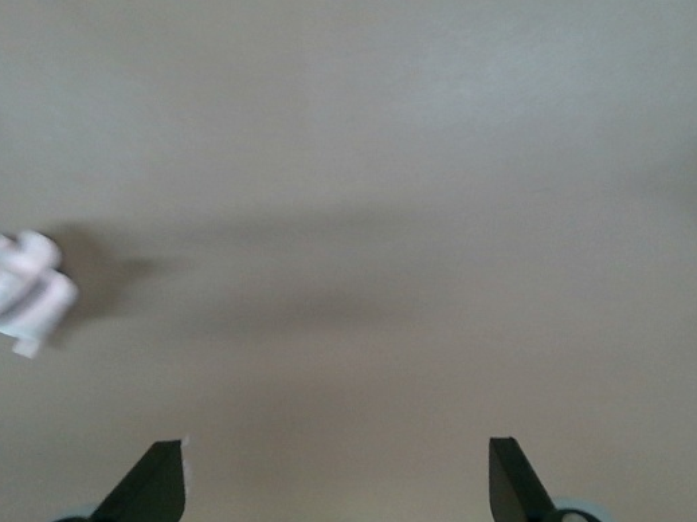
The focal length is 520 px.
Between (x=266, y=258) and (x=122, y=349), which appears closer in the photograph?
(x=266, y=258)

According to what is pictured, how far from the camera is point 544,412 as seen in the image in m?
0.608

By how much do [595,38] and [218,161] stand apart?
41.8cm

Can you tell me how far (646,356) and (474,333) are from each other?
0.646ft

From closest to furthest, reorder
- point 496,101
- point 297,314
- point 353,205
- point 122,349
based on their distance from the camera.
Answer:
point 496,101
point 353,205
point 297,314
point 122,349

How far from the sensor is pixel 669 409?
58.7cm

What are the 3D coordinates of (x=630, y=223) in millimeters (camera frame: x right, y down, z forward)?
(304, -41, 545)

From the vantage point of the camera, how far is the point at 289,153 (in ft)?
1.888

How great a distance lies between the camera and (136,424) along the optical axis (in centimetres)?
68.5

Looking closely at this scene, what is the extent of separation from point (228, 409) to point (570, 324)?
427mm

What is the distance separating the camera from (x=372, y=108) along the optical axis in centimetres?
55.3

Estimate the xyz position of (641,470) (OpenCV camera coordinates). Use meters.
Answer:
(0.354, 0.254, 0.610)

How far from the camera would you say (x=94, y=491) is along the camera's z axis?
0.719 m

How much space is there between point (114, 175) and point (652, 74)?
1.941 feet

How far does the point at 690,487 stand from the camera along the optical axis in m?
0.606

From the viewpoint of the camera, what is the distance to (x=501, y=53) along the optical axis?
0.523m

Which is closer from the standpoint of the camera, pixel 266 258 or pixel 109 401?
pixel 266 258

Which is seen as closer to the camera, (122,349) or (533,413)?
(533,413)

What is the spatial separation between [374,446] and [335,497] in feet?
0.305

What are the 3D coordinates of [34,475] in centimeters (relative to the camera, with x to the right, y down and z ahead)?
(-42.9, 29.4, 72.5)

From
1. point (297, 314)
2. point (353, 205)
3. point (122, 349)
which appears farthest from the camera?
point (122, 349)

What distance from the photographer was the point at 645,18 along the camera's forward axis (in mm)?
497

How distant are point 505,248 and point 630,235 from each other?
0.440 feet
